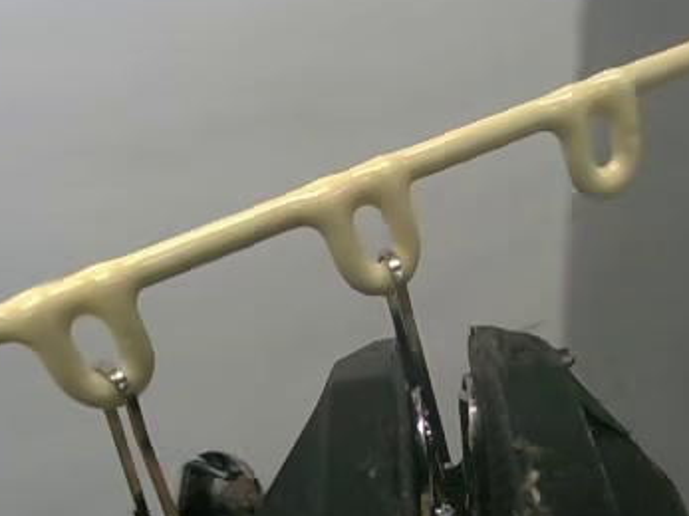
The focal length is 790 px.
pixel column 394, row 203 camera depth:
11.0 cm.
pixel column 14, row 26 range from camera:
67.4 cm.
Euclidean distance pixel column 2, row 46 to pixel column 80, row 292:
64.9 cm.
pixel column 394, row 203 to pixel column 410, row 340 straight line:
1.9 cm.
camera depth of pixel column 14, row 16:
67.2 cm.
